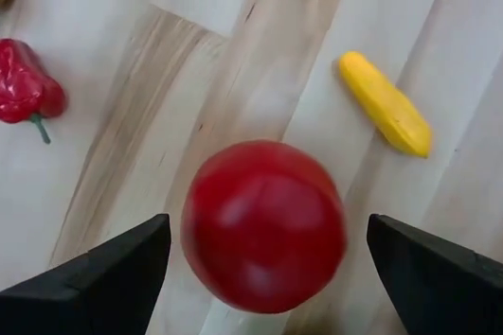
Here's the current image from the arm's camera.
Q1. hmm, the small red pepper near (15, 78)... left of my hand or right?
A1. left

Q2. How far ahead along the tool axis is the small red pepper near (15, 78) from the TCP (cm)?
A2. 3.2cm

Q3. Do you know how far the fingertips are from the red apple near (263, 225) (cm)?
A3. 0.5cm

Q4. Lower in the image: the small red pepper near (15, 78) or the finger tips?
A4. the finger tips

